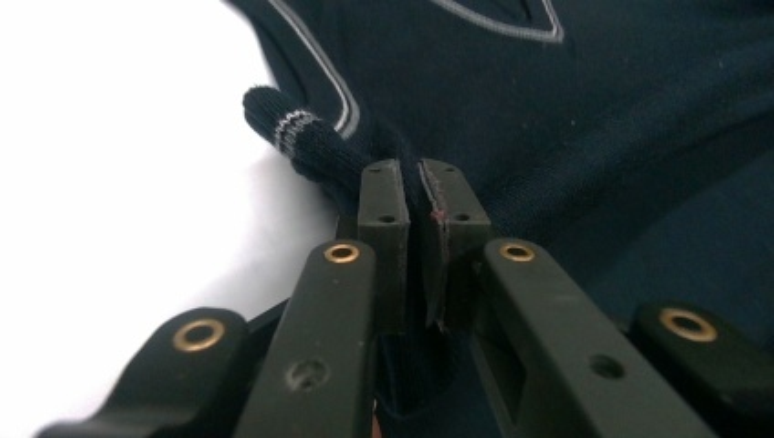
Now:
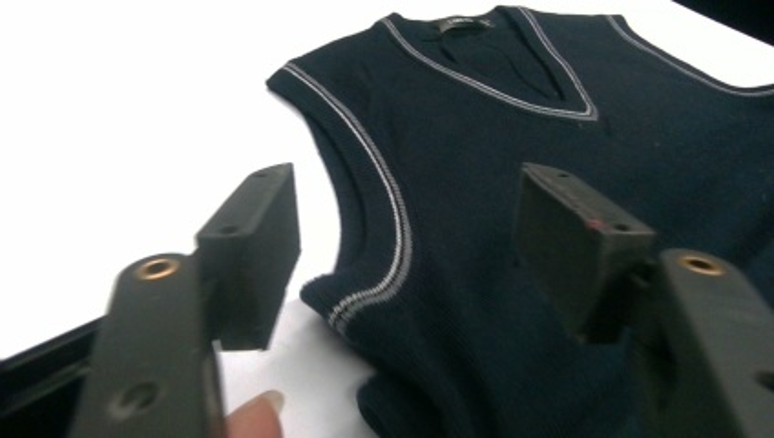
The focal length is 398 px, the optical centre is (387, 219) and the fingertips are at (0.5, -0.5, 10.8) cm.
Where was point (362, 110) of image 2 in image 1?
[313, 19]
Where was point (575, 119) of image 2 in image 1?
[539, 39]
